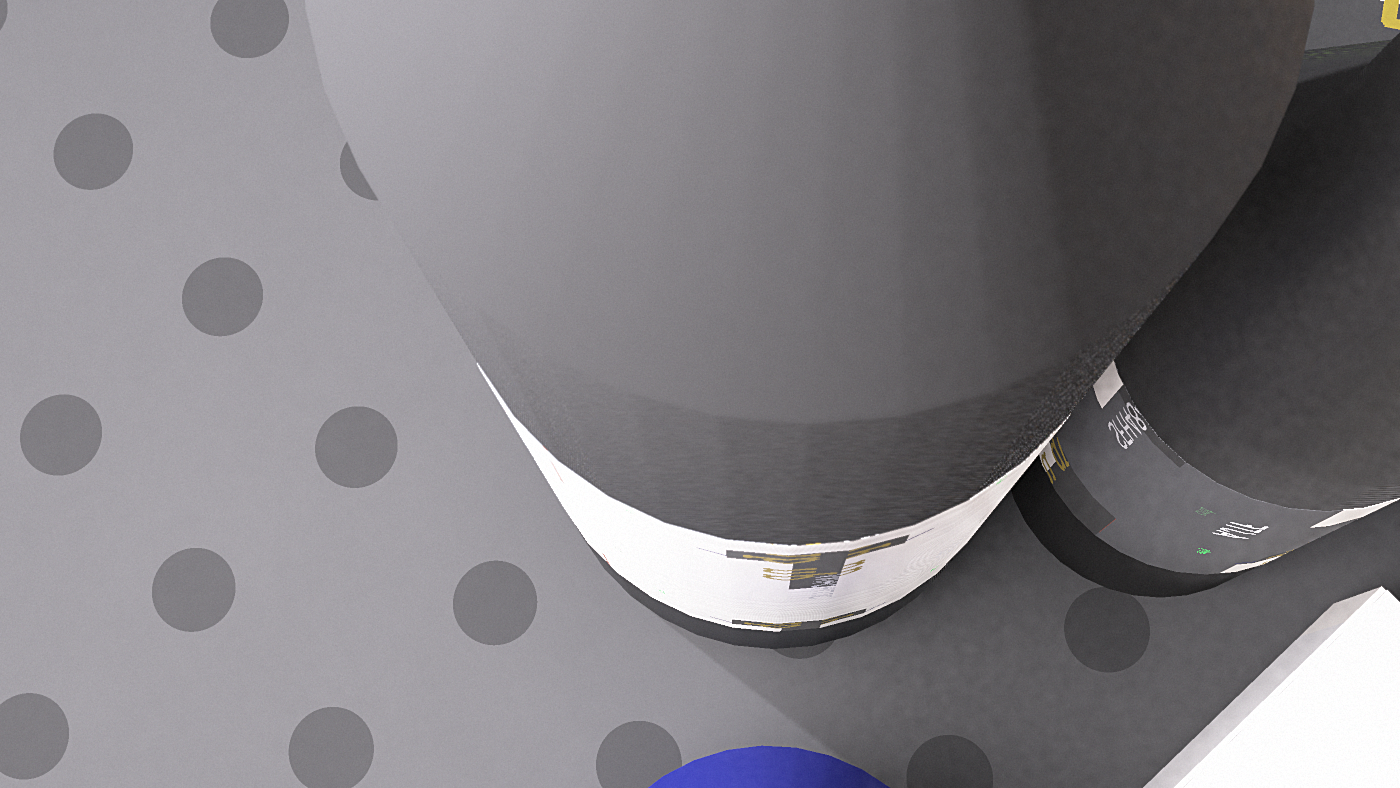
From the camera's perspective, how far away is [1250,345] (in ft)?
0.80

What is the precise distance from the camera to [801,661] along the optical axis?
1.279ft

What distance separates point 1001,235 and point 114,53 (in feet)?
1.03

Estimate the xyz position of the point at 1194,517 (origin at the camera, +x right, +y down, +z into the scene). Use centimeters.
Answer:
(7.6, 1.9, 30.4)

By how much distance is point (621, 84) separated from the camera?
14.0cm

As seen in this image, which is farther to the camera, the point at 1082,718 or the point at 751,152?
the point at 1082,718

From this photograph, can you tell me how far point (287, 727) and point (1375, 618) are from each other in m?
0.21

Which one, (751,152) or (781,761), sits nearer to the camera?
(751,152)

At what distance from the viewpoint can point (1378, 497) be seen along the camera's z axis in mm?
268

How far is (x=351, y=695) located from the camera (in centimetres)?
39.1

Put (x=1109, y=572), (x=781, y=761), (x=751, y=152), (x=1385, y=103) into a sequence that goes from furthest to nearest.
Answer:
1. (x=1109, y=572)
2. (x=781, y=761)
3. (x=1385, y=103)
4. (x=751, y=152)

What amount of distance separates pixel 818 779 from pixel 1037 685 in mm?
118

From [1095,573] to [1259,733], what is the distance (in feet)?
0.15

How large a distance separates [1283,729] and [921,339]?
224 millimetres

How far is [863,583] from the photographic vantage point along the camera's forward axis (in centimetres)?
29.3

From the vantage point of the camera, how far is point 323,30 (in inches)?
6.63

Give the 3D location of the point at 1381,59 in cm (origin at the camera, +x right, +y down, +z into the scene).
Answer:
(7.3, -3.6, 21.1)

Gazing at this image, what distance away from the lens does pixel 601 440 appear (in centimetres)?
19.8

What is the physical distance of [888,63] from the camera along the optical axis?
13.4 centimetres

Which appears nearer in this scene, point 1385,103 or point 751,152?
point 751,152

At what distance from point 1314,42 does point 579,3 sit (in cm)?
23.4

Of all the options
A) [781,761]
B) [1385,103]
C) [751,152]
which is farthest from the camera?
[781,761]

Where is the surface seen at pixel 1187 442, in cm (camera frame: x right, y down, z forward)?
(6.7, 0.7, 27.3)
